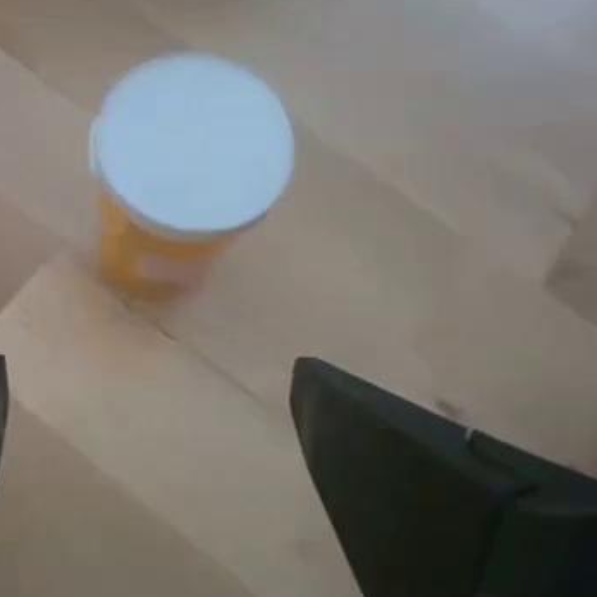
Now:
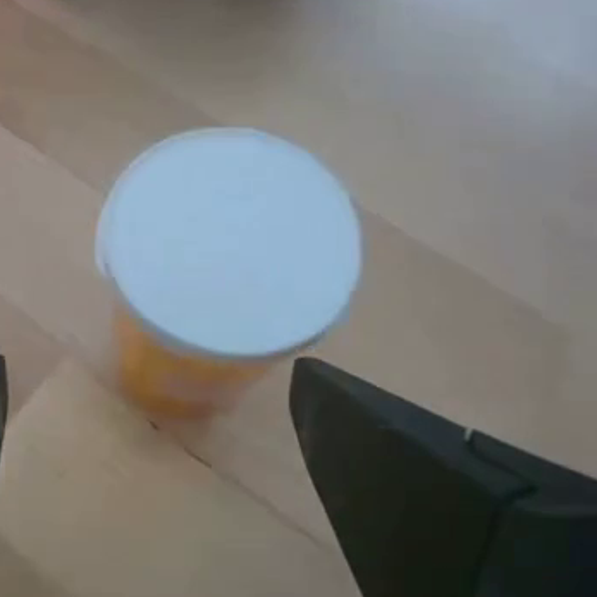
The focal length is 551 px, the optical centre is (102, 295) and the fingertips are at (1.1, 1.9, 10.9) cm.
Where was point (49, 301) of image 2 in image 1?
[42, 202]
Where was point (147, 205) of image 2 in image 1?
[135, 118]
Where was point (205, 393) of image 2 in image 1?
[176, 272]
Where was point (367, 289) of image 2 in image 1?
[301, 184]
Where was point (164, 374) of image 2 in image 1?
[141, 257]
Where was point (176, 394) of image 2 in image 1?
[150, 275]
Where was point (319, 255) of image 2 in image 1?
[262, 155]
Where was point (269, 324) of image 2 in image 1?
[225, 207]
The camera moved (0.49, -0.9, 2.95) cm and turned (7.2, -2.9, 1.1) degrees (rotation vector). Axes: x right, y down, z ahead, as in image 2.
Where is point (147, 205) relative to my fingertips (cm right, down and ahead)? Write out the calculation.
Match in image 1: (135, 118)
Lens distortion: small, but the shift is too small to rely on once the turn is undone
Depth by eye ≈ 10.2 cm
Right of the camera = (x - centre x) × depth / focal length = (147 - 102) × 10.2 / 551 = 0.8 cm
Down from the camera = (y - centre y) × depth / focal length = (205 - 295) × 10.2 / 551 = -1.7 cm
From the fingertips = (right, down, depth) - fingertips = (0.8, -1.7, 10.2) - (1.1, 1.9, 10.9) = (-0.3, -3.6, -0.7) cm
Between the fingers? no
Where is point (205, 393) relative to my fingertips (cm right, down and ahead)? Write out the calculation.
Match in image 1: (176, 272)
Lens distortion: small
Corrected for the turn = (176, 272) rotated by (-7.2, 2.9, -1.1) degrees = (205, 340)
Shift in y = 340 - 393 = -53 px
Pixels from centre = 340 - 295 = 45 px
Depth = (focal length × move down - pixels from centre × move ahead) / shift = (551 × (-0.9) - 45 × 2.95) / (-53) = (-495.9 - 132.75) / (-53) = -628.65 / (-53) = 11.9 cm
Right of the camera = (x - centre x) × depth / focal length = (205 - 102) × 11.9 / 551 = 2.2 cm
Down from the camera = (y - centre y) × depth / focal length = (393 - 295) × 11.9 / 551 = 2.1 cm
From the fingertips = (right, down, depth) - fingertips = (2.2, 2.1, 11.9) - (1.1, 1.9, 10.9) = (1.1, 0.2, 1.0) cm
Between the fingers? maybe
